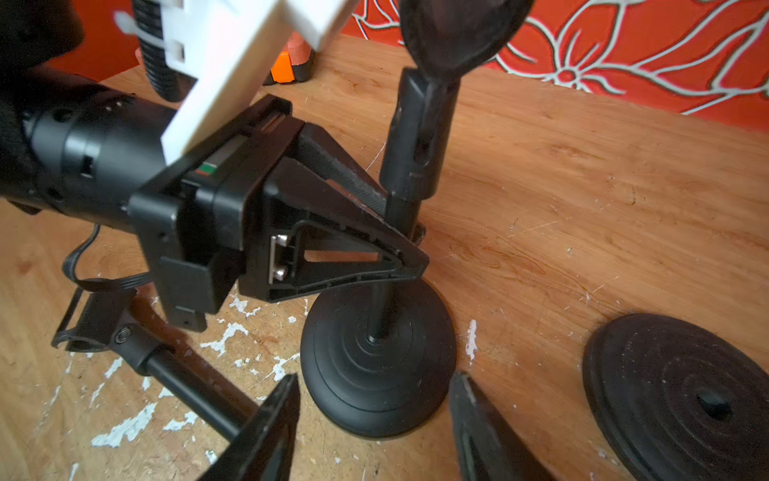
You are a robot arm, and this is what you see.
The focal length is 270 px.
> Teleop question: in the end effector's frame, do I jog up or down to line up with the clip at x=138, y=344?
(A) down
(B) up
A
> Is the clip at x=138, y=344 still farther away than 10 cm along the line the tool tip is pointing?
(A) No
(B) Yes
A
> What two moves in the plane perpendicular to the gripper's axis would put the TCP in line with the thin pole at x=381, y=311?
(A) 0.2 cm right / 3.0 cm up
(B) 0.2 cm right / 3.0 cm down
B
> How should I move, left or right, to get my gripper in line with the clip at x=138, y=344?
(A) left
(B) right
A
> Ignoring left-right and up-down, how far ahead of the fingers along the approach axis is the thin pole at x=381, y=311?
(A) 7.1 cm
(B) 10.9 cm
A
